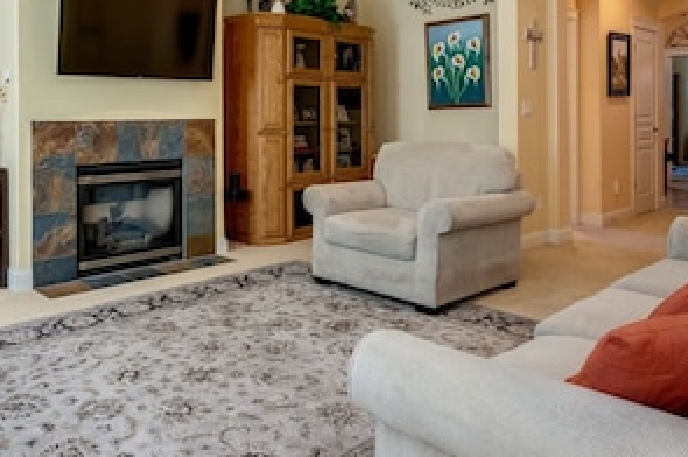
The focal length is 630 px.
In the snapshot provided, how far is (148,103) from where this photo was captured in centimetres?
428

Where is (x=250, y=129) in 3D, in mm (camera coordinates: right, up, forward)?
(-805, 852, 5170)

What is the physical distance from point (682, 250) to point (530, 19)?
2.77m

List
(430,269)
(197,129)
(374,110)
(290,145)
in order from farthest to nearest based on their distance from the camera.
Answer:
(374,110), (290,145), (197,129), (430,269)

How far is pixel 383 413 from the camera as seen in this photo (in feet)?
4.56

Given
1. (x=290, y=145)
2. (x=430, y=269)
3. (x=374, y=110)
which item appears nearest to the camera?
(x=430, y=269)

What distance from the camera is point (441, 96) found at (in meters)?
6.09

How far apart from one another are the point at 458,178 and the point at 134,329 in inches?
84.4

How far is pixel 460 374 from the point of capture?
1.30m

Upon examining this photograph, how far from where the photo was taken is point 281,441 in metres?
2.19

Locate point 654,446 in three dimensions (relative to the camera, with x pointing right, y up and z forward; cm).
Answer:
(46, -32, 110)

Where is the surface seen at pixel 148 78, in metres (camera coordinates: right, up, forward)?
(-1.40, 1.07, 4.21)

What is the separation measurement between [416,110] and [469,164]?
2494 mm

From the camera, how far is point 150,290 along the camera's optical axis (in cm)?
383

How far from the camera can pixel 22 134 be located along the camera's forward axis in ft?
12.0

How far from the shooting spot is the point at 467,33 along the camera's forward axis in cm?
578

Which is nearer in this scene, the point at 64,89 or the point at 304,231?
the point at 64,89

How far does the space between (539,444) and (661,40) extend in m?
7.46

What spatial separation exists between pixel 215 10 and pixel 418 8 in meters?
2.48

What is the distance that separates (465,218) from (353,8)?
3.48m

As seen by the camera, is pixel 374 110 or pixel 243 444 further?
pixel 374 110

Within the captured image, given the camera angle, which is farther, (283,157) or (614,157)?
(614,157)

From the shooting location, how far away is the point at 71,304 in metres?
3.53
